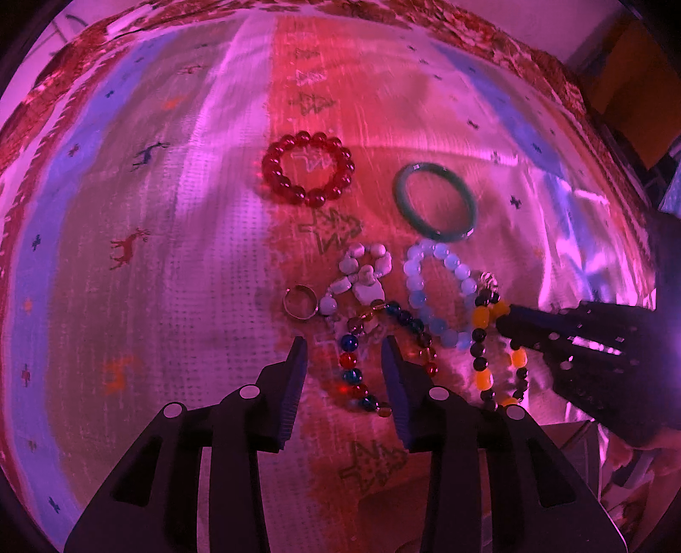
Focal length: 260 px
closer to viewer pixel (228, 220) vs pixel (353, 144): pixel (228, 220)
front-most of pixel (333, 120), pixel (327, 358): pixel (327, 358)
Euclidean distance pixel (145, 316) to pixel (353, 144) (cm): 19.6
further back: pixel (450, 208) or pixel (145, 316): pixel (450, 208)
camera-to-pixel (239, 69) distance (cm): 20.6
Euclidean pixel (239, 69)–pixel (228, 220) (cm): 21.5
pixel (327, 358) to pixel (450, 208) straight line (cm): 15.0
